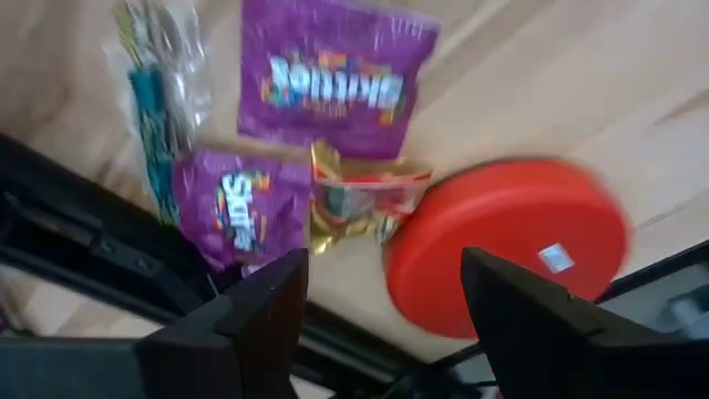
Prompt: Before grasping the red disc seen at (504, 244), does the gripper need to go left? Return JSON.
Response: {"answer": false}

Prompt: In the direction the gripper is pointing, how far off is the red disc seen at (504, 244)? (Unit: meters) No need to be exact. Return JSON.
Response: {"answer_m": 0.08}

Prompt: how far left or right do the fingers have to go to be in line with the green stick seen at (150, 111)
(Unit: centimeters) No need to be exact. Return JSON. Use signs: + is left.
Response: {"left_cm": 10}

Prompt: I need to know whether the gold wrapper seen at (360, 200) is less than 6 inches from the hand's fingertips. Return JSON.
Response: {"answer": true}

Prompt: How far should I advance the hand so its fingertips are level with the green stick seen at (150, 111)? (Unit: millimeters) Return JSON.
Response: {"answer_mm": 70}

